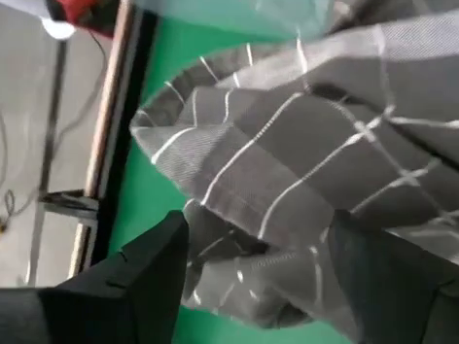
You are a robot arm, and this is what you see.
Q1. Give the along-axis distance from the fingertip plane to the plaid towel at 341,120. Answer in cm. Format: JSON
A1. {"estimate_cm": 3.5}

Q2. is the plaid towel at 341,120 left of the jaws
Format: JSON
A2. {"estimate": false}

